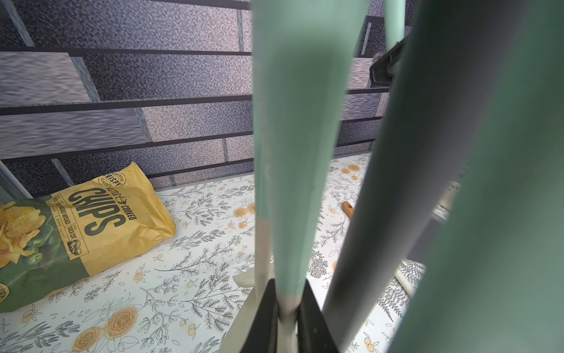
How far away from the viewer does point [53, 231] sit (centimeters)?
about 30.2 cm

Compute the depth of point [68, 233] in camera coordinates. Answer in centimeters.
about 31.0 cm

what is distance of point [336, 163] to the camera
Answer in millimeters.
about 672 mm

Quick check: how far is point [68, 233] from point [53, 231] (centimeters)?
about 1.7 cm

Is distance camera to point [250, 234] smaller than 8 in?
no

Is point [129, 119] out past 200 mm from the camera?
yes

